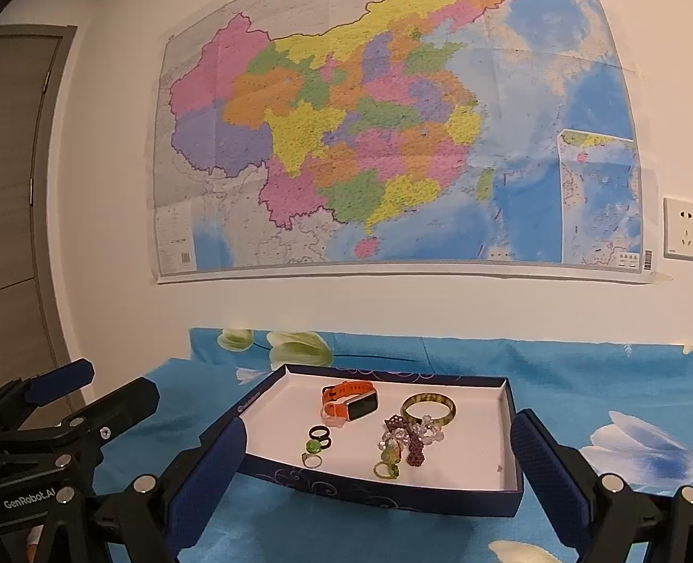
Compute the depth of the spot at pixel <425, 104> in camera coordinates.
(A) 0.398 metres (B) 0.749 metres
(A)
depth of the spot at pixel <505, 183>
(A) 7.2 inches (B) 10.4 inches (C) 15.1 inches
(C)
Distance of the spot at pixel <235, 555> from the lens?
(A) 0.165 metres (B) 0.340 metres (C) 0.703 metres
(A)
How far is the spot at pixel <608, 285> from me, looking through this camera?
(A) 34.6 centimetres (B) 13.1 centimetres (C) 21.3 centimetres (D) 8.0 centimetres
(A)
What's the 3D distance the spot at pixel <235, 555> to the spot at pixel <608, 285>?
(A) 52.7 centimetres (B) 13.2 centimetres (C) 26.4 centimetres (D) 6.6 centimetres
(A)
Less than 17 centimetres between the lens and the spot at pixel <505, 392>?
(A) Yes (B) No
(B)
